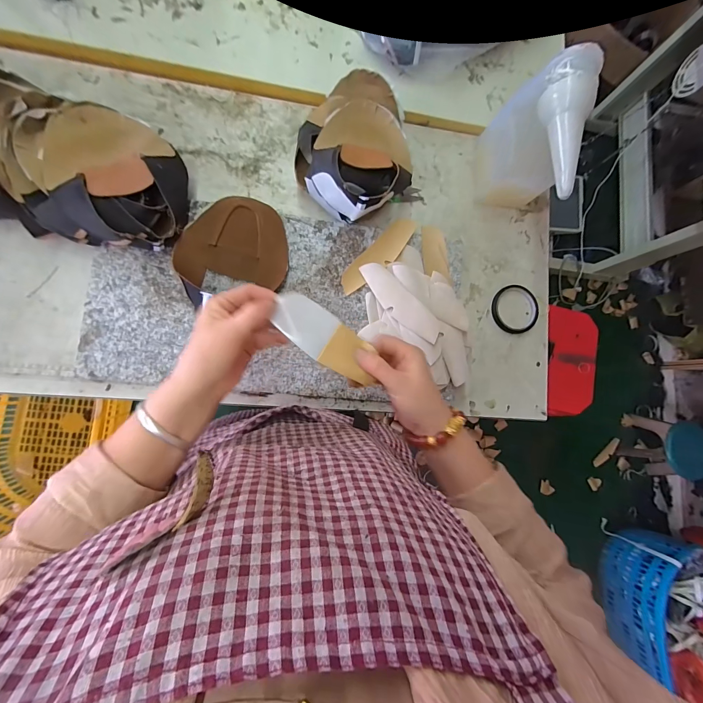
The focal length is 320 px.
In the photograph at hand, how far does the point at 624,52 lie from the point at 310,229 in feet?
6.292

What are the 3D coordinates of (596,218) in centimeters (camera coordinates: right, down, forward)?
(109.5, -59.7, 143.4)

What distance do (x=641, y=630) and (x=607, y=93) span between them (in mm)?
2258

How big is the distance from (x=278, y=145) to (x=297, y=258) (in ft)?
0.717

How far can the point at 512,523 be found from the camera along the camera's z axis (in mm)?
309

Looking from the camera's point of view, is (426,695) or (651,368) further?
(651,368)

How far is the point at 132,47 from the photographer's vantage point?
530mm

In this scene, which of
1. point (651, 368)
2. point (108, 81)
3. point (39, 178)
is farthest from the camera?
point (651, 368)

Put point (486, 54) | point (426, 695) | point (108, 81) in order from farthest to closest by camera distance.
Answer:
point (486, 54) → point (108, 81) → point (426, 695)

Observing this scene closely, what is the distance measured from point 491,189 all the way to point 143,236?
56.8 centimetres

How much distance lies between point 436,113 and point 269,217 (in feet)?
1.298

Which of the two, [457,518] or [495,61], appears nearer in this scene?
[457,518]

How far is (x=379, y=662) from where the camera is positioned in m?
0.132

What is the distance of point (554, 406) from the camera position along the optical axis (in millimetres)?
898

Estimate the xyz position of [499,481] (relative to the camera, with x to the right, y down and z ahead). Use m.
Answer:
(0.149, 0.131, 0.323)

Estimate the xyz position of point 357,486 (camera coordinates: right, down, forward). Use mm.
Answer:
(4, 93, 220)

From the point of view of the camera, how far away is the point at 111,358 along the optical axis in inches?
18.98

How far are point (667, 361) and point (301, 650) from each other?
6.450 ft

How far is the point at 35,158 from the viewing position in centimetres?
43.2

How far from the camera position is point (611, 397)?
1.447 m

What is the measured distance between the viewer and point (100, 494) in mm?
261

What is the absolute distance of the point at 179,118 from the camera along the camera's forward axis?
0.551 metres

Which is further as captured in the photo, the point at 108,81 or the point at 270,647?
the point at 108,81
